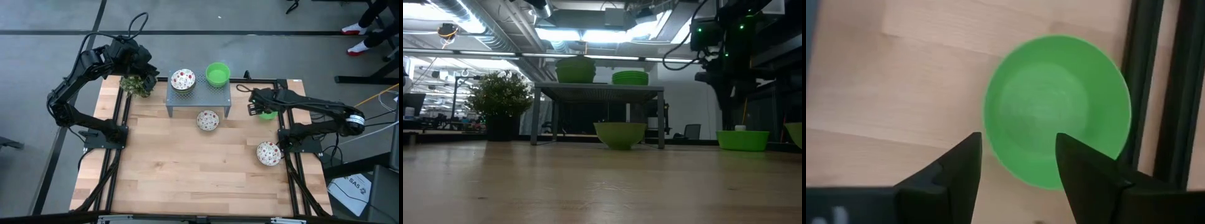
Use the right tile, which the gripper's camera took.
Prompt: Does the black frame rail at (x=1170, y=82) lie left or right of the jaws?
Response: right

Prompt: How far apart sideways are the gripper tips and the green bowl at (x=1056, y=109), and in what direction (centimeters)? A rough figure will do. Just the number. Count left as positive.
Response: -4

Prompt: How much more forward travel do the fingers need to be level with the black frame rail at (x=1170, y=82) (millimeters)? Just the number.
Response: 129

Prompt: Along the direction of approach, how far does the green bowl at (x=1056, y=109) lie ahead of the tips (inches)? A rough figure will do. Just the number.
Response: 4

